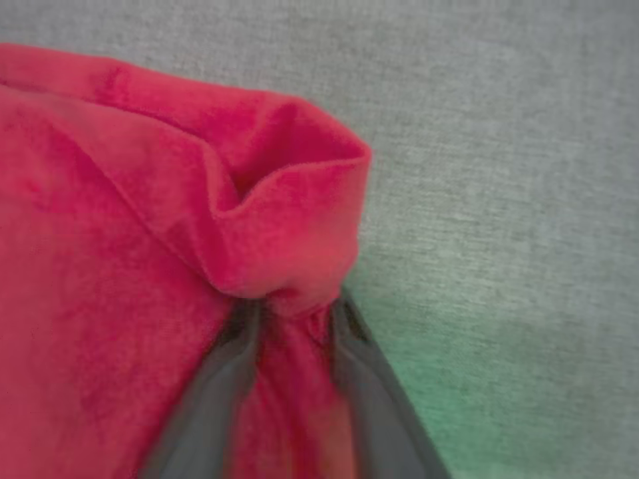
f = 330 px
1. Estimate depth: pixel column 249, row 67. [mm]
Around 95 millimetres.
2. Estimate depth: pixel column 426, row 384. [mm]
Around 99 millimetres.
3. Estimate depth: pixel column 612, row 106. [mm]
Around 106 millimetres.
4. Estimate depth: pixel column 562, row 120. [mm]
Around 104 millimetres.
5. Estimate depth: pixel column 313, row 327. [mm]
Around 87 millimetres.
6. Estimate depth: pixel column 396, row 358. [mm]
Around 98 millimetres.
